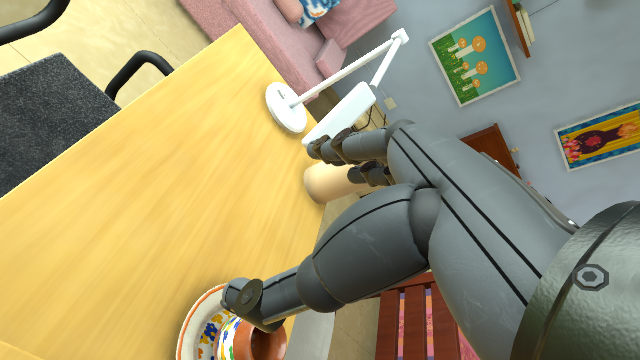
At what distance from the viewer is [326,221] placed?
2.260 meters

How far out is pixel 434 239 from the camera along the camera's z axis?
0.073 metres

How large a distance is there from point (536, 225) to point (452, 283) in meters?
0.020

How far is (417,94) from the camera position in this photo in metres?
2.798

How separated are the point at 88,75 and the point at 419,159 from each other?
61.36 inches

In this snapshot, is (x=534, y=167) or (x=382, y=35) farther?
(x=534, y=167)

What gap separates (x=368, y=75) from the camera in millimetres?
2777

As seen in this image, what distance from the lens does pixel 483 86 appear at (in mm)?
2626

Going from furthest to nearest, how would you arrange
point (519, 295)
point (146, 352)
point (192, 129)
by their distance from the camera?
1. point (192, 129)
2. point (146, 352)
3. point (519, 295)

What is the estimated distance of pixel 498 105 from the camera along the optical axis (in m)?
2.715

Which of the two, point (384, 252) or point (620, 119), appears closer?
point (384, 252)

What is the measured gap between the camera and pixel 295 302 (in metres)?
0.101

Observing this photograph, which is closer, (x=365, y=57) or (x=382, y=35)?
(x=365, y=57)

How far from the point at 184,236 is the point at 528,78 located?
9.547 ft

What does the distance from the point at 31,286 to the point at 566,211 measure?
4106 mm

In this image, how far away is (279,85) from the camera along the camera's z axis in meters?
0.797

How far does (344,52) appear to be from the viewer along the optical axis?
7.844 ft

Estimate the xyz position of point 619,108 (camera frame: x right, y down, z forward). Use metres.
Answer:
(2.367, -0.565, 2.511)

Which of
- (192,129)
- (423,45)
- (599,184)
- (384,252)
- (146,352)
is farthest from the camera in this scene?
(599,184)

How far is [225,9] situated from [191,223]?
5.428 ft

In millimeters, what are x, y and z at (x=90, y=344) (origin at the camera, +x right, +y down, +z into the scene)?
(-249, 178, 345)

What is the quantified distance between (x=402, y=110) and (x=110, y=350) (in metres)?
2.877

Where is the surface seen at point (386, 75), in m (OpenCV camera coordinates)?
(0.575, -0.903, 2.745)
